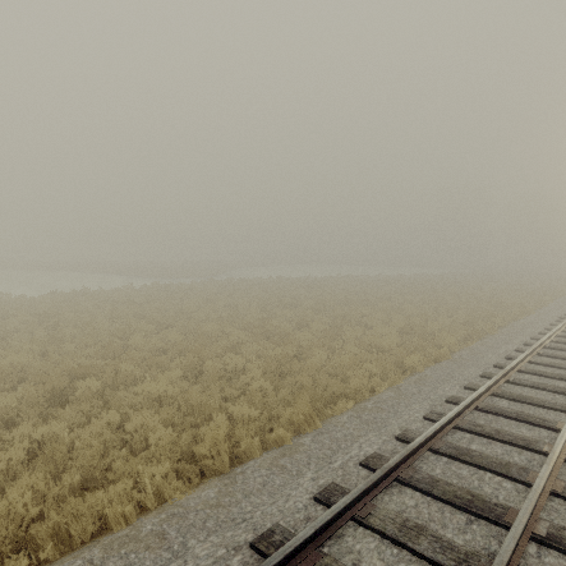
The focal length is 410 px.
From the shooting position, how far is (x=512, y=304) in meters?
22.7

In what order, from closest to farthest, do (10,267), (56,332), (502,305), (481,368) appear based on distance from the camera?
(481,368), (56,332), (502,305), (10,267)

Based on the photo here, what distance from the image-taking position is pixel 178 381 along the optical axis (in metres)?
10.3

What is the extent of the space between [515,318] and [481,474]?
15975 mm

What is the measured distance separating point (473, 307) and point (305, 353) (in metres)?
13.7

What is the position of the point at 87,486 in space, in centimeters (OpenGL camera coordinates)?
(-308, -321, -632)

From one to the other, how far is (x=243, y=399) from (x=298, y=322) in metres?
8.65

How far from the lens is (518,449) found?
6.43 meters

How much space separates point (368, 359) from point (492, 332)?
673cm

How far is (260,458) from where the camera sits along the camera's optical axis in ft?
21.1

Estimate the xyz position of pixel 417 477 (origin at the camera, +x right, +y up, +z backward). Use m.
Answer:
(1.78, -2.60, -5.49)

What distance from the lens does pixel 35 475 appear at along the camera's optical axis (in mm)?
5717

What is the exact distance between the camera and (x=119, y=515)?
488 centimetres

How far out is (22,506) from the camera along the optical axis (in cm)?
505

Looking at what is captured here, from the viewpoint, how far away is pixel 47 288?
34.5 metres

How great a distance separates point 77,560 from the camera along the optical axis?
4195mm

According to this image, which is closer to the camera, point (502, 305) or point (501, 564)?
point (501, 564)

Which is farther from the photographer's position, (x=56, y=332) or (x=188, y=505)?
(x=56, y=332)

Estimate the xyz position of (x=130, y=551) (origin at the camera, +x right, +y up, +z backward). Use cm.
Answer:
(-163, -288, -431)

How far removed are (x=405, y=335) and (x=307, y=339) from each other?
3.78 meters

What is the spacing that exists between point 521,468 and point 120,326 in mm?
13820

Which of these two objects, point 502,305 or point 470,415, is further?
point 502,305

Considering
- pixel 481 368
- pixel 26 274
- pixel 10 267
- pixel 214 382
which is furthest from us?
pixel 10 267
